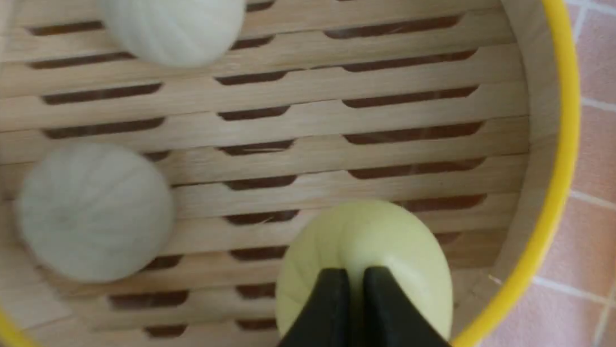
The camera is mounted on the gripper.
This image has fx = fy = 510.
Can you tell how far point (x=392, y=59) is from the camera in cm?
19.9 centimetres
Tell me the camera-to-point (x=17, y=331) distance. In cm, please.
18.3 centimetres
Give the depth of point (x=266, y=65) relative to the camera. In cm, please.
20.6 centimetres
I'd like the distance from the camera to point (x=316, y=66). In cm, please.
20.4 centimetres
